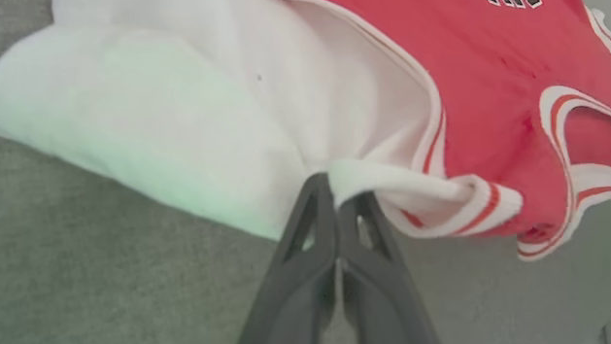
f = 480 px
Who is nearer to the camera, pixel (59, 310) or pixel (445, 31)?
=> pixel (59, 310)
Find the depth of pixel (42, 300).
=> 13.7 cm
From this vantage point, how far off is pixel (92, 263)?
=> 14.5 cm
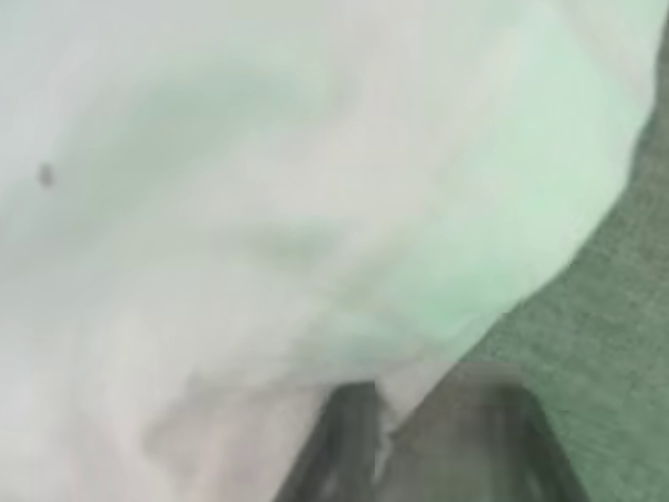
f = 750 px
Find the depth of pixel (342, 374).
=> 9.7 cm
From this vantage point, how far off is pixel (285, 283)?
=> 9.8 cm
